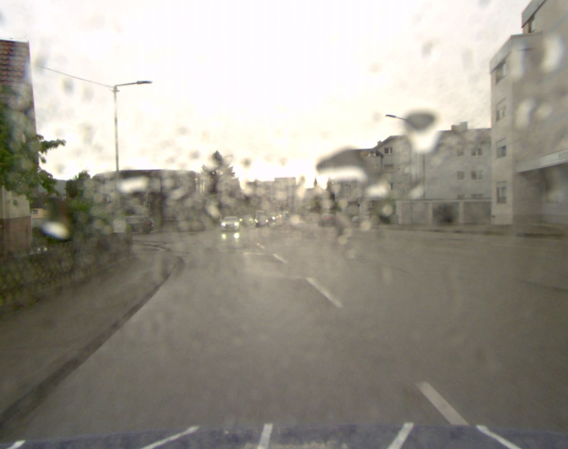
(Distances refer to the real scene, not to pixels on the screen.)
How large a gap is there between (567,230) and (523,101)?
396 inches

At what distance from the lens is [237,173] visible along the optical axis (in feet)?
245

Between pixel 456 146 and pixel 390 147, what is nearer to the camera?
pixel 456 146

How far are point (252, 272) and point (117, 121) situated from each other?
541 inches

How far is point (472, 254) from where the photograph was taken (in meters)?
13.5

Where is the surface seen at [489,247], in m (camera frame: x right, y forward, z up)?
(7.43, 15.40, -0.84)

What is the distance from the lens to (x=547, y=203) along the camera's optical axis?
27.4 m

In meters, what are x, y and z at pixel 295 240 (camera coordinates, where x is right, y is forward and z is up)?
(0.55, 22.93, -0.88)

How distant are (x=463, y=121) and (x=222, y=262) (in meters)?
44.5

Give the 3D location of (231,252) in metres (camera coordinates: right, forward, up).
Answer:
(-2.37, 18.22, -1.21)

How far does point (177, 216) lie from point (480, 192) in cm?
3914

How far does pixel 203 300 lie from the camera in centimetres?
802

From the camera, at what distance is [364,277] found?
393 inches

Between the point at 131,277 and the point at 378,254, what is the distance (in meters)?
8.16

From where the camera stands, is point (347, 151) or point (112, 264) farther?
point (347, 151)

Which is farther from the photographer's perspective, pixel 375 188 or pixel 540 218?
pixel 375 188

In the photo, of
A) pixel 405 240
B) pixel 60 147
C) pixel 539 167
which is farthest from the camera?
pixel 539 167

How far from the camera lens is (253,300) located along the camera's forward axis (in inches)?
310

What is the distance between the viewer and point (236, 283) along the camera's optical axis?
9.69m

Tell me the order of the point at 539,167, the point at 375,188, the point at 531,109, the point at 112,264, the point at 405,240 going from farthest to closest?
the point at 375,188
the point at 531,109
the point at 539,167
the point at 405,240
the point at 112,264

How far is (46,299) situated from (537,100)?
3043 cm

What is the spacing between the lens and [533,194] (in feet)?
91.5

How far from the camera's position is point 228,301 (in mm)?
7857
